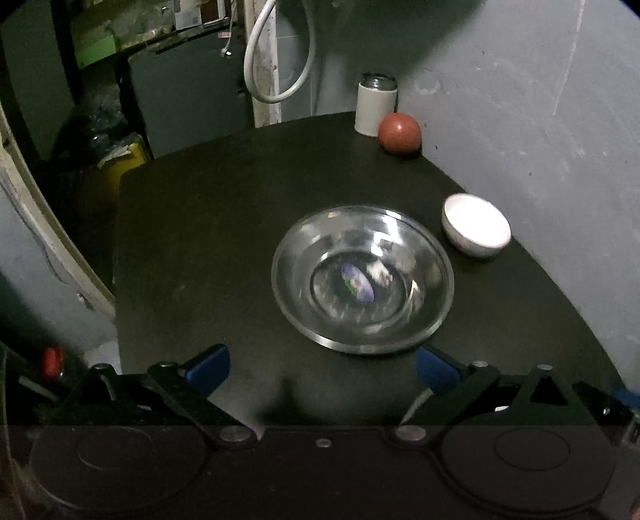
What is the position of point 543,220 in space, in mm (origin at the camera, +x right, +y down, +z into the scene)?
(278, -67, 295)

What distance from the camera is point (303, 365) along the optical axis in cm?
24.1

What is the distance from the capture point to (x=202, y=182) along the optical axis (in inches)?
15.57

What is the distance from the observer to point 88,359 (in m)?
0.945

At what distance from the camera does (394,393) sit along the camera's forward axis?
228 mm

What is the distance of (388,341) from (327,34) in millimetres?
671

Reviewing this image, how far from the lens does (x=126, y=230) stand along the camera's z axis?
33.8 centimetres

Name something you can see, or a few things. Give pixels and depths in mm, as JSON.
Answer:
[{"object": "red ball", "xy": [400, 132], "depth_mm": 406}, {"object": "small white bowl", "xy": [476, 224], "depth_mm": 310}, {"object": "white hose", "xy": [249, 63], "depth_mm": 477}, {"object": "wide steel bowl", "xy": [362, 280], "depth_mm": 284}, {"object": "black table", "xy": [200, 240], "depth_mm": 325}, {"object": "white canister", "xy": [376, 104], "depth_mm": 436}]

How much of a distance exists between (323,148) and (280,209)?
16.5 centimetres

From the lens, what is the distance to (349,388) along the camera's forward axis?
0.755 ft

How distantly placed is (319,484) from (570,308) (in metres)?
0.388

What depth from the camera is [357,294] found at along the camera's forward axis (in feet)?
0.901

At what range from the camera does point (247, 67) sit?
483 millimetres

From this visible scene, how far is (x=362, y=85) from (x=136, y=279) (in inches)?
17.56

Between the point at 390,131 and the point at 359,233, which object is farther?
the point at 390,131

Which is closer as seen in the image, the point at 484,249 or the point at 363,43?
the point at 484,249

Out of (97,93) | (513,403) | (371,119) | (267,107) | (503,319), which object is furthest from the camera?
(97,93)

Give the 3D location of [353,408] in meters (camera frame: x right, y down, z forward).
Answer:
(0.025, 0.107, 0.220)
